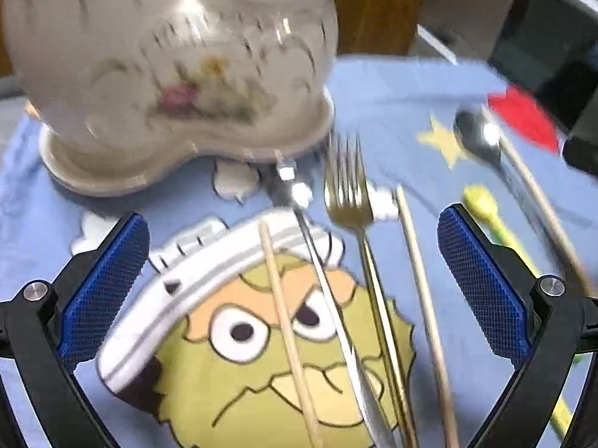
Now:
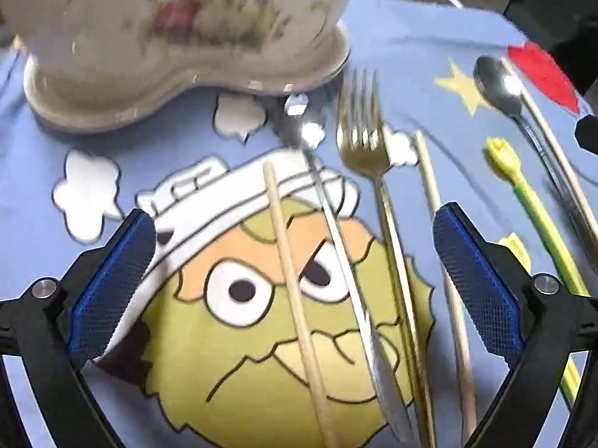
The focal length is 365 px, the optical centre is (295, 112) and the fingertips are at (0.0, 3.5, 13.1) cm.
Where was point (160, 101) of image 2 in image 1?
[165, 168]
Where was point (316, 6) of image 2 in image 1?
[300, 85]
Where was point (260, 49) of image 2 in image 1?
[252, 123]
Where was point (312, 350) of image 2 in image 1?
[304, 381]
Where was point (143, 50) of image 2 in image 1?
[149, 127]
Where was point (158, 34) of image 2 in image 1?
[162, 113]
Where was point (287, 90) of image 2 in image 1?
[277, 156]
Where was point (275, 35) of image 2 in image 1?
[265, 111]
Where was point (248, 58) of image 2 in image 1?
[241, 130]
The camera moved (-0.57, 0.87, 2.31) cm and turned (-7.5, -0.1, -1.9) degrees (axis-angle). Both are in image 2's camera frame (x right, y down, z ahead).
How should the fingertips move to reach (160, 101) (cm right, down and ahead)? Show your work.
Same point in image 1: (165, 168)
Lens distortion: too large to triangulate
Depth: about 16.3 cm
Right of the camera: about -6.4 cm
Down from the camera: about -0.5 cm
From the fingertips = (right, down, depth) - fingertips = (-6.4, -0.5, 16.3) - (0.0, 3.5, 13.1) = (-6.4, -4.0, 3.2) cm
Between the fingers? no
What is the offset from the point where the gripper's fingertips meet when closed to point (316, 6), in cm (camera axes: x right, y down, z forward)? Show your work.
Same point in image 1: (300, 85)
Lens distortion: too large to triangulate
Depth: about 15.1 cm
Right of the camera = (x - centre x) * depth / focal length = (316 - 295) * 15.1 / 365 = 0.9 cm
Down from the camera = (y - centre y) * depth / focal length = (6 - 112) * 15.1 / 365 = -4.4 cm
From the fingertips = (right, down, depth) - fingertips = (0.9, -4.4, 15.1) - (0.0, 3.5, 13.1) = (0.9, -7.9, 2.0) cm
Between the fingers? no
